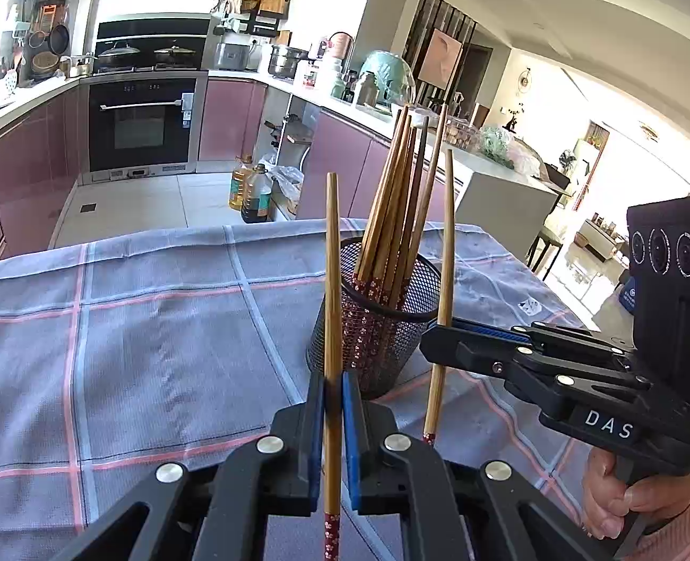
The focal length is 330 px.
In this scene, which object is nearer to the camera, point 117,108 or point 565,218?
point 117,108

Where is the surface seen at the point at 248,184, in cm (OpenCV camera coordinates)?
(-53.5, -54.0, 171.4)

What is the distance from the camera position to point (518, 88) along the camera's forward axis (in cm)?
360.4

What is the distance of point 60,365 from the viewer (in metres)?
0.167

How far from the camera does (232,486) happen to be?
0.186ft

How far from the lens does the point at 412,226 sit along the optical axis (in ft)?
0.782

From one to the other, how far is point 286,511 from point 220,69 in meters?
2.536

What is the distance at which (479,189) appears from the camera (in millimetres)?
752

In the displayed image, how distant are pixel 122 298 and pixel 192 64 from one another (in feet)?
7.782

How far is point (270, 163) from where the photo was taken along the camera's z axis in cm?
181.9

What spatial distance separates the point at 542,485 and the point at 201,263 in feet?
1.246

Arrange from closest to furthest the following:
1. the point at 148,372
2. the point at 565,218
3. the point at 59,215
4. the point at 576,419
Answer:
1. the point at 576,419
2. the point at 148,372
3. the point at 59,215
4. the point at 565,218

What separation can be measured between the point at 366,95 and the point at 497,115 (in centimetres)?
361.0

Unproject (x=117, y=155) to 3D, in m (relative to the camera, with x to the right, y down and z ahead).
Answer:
(-1.550, -0.891, 1.727)

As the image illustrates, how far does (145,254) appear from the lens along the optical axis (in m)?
0.281

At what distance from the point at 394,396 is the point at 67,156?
92.25 inches

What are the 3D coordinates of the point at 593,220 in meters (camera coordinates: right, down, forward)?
(3.779, -0.952, 3.829)

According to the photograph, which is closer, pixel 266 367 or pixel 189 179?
pixel 266 367

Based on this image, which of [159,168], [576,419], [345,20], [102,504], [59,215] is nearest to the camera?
[576,419]

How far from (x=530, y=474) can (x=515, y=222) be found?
35.99 inches

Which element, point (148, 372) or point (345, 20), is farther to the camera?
point (345, 20)

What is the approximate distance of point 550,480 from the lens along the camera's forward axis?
20.4cm

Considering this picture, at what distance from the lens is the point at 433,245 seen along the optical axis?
480 millimetres
